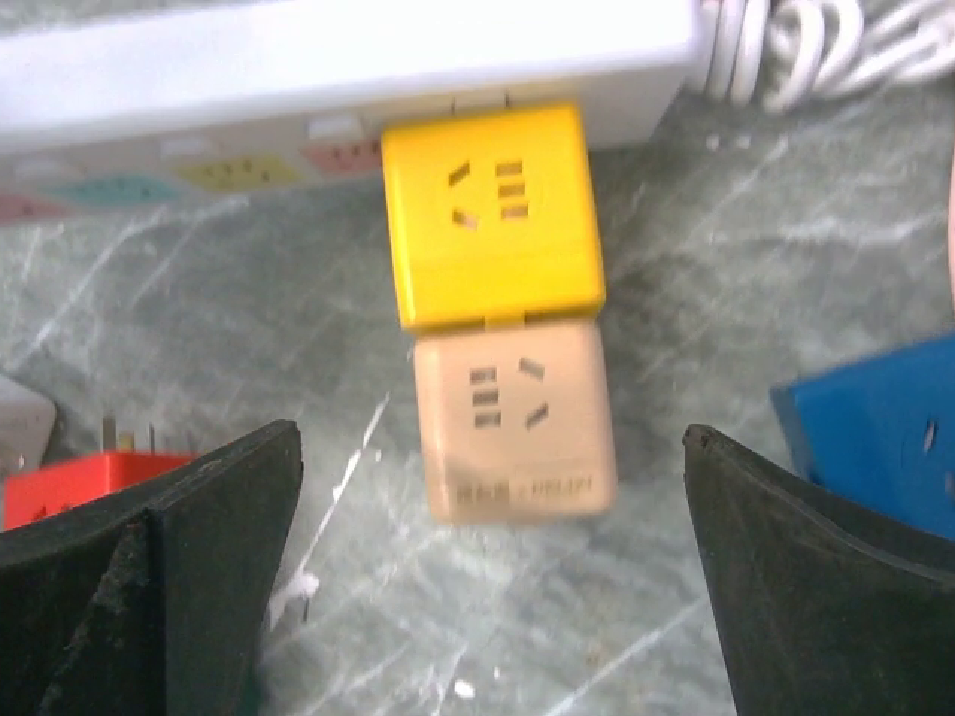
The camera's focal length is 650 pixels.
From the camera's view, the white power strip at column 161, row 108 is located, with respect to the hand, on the left.
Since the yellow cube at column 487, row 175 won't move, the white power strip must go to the right in the image to meet it.
